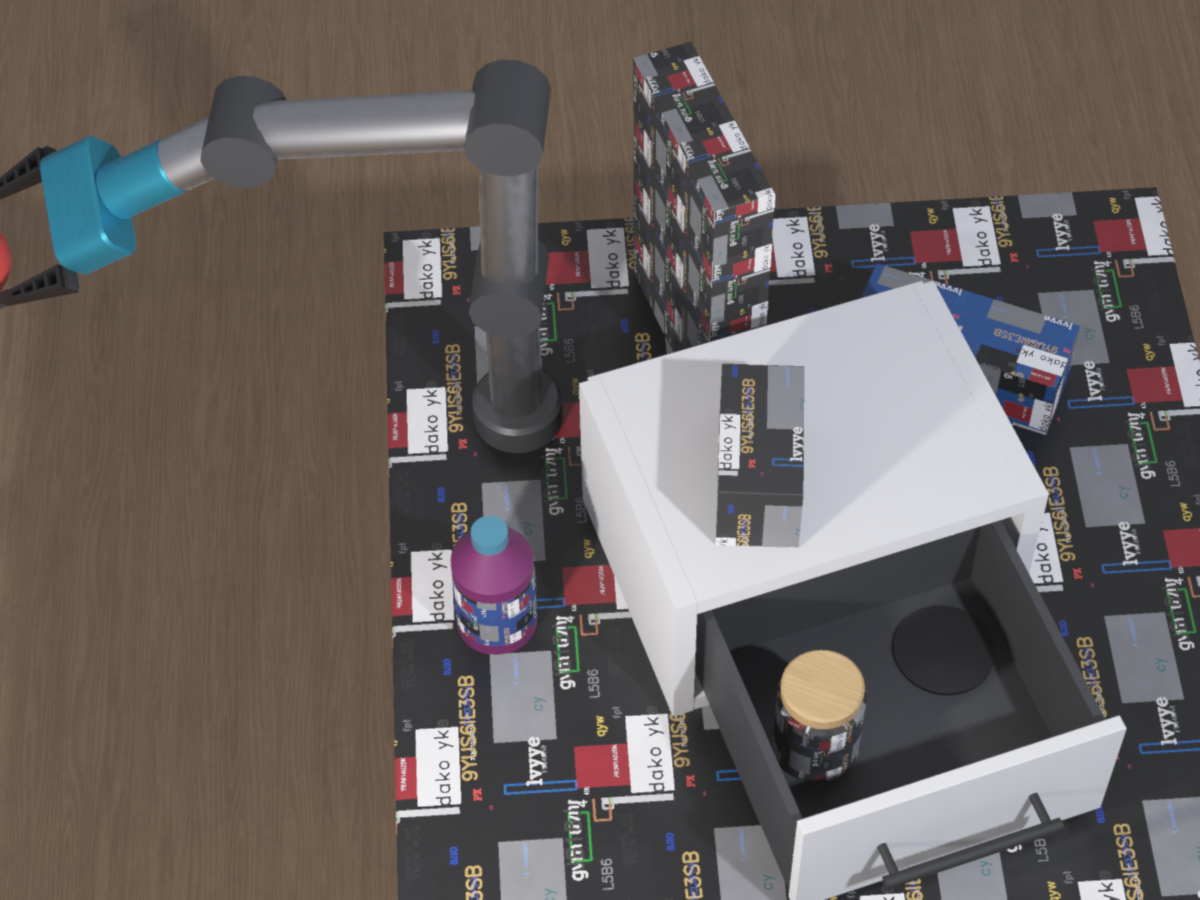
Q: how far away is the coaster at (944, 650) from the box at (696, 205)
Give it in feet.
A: around 1.4 feet
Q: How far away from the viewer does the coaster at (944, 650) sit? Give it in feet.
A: around 7.0 feet
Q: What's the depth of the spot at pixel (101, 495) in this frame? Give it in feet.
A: around 10.8 feet
